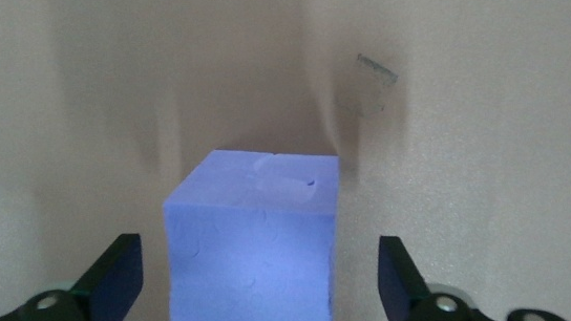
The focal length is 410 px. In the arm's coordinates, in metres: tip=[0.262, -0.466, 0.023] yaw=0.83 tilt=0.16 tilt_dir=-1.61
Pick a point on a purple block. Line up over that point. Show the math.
Purple block: at (252, 250)
Going straight down, the gripper lands at: (260, 259)
Gap right in the picture ≈ 0.003 m
Gap up in the picture ≈ 0.020 m
Picture right, in the arm's axes = (cos(yaw), sin(yaw)) = (cos(0.83), sin(0.83)) = (0.675, 0.738)
Picture up, in the arm's axes = (-sin(yaw), cos(yaw)) = (-0.738, 0.675)
Move = gap right × picture right + gap up × picture up = 0.003 × (0.675, 0.738) + 0.020 × (-0.738, 0.675) = (-0.013, 0.016) m
Goal = tip + move = (0.262, -0.466) + (-0.013, 0.016) = (0.249, -0.450) m
Length of the move = √((-0.013)² + 0.016²) = 0.021 m
Lined up already (within 0.02 m)? 0.021 ≥ 0.02, so no
